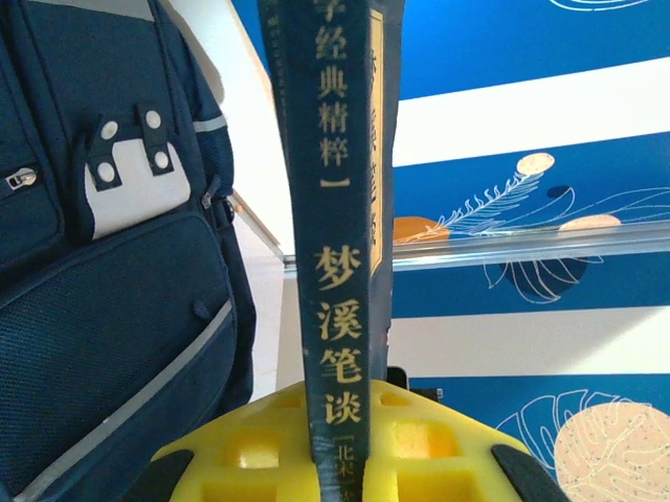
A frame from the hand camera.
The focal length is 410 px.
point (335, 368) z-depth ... 5.6 centimeters.
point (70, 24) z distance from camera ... 25.4 centimeters.
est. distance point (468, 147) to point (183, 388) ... 44.5 centimeters.
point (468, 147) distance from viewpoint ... 54.7 centimeters.
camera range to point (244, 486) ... 6.1 centimeters.
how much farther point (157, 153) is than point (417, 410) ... 26.5 centimeters.
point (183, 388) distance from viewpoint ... 32.9 centimeters.
